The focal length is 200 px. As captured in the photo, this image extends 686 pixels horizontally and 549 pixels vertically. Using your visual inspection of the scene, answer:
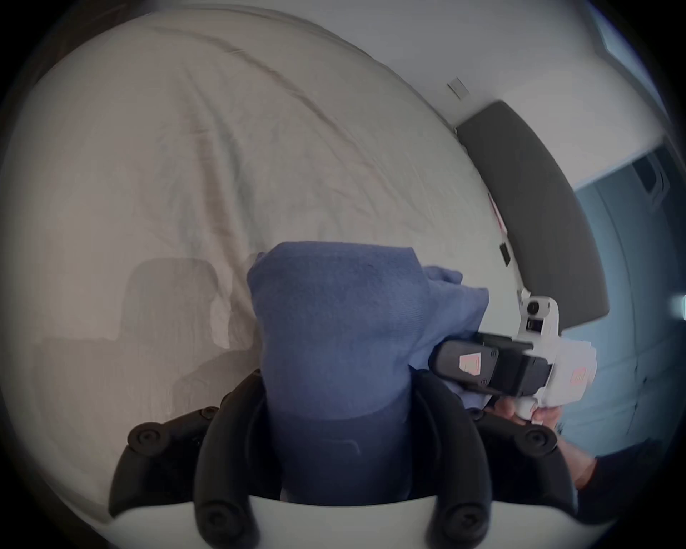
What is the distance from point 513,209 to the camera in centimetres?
83.1

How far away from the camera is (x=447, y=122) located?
3.550 ft

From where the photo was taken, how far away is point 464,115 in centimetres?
100.5

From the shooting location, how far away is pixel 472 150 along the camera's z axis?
3.340ft

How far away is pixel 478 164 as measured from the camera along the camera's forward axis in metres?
0.992

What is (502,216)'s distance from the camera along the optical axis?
2.918 ft
